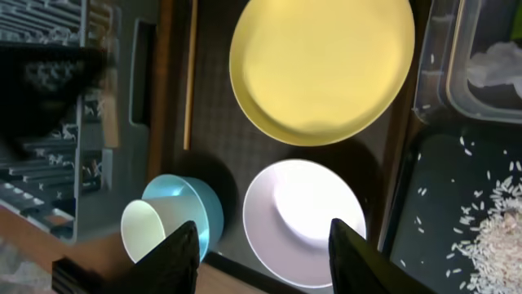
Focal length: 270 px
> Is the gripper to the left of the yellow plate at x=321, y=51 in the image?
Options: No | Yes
Yes
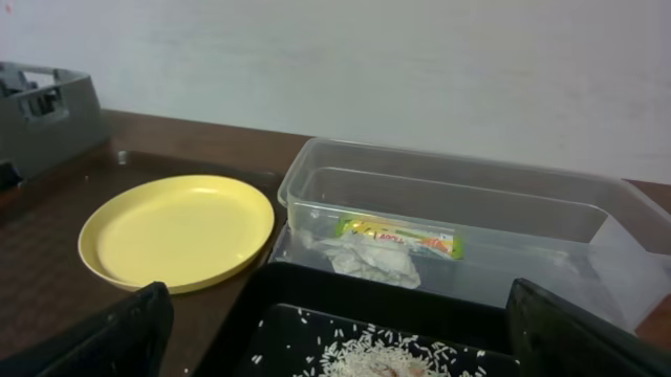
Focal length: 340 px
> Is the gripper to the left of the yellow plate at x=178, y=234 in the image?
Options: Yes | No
No
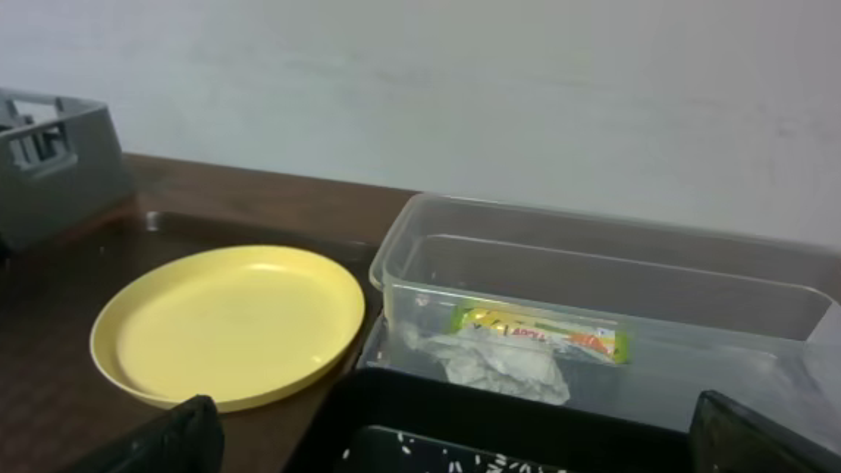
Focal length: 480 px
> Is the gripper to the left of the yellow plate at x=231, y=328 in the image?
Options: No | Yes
No
